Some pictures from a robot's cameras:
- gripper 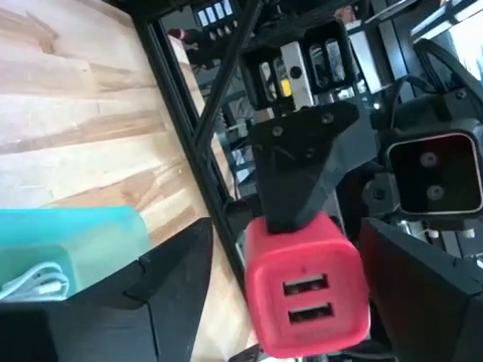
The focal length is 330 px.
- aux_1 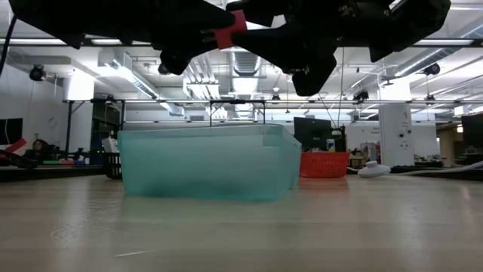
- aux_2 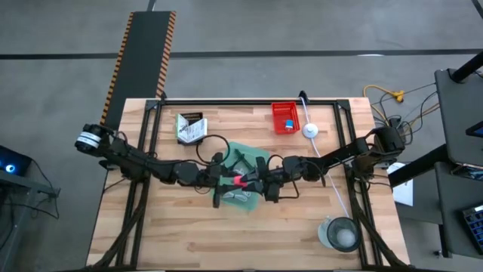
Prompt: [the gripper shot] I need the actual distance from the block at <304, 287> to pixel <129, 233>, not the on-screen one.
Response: 18.8 centimeters

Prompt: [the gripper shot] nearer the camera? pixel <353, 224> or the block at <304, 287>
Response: The block at <304, 287>

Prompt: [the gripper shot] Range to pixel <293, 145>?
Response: 14.7 centimeters

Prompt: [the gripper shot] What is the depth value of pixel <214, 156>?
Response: 60.4 centimeters

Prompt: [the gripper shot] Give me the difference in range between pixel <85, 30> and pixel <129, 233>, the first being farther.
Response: 13.9 centimeters

